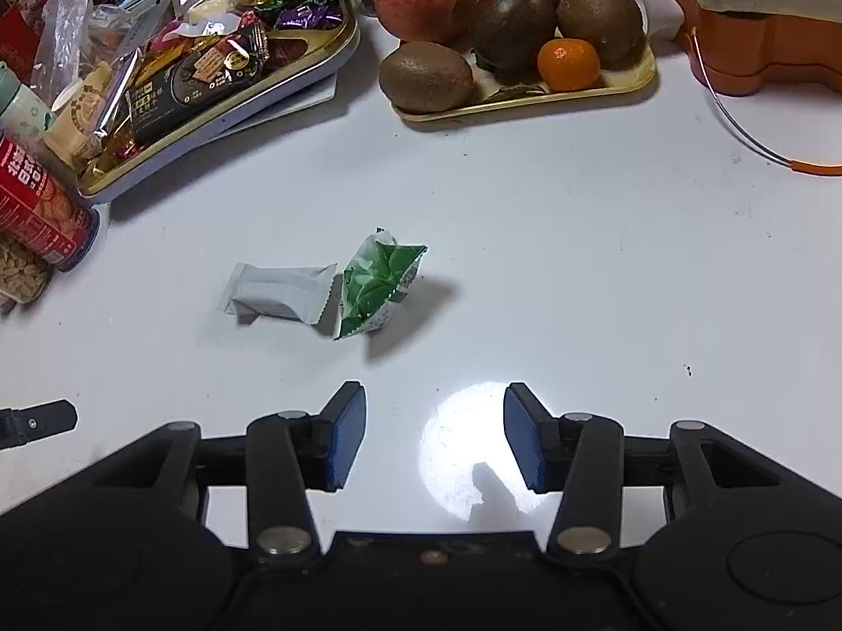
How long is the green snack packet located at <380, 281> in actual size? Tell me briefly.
The overall length of the green snack packet located at <380, 281> works out to 5.6 centimetres.
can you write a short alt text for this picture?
an open black gripper over a white tabletop with two small packets in the middle and trays of snacks and fruit behind them.
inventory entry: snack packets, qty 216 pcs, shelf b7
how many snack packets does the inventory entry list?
216 pcs
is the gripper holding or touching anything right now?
no, nothing
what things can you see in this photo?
a white packet, a green and white packet, a tray of wrapped snacks, a tray of fruit, a red can and a black gripper on a white table.
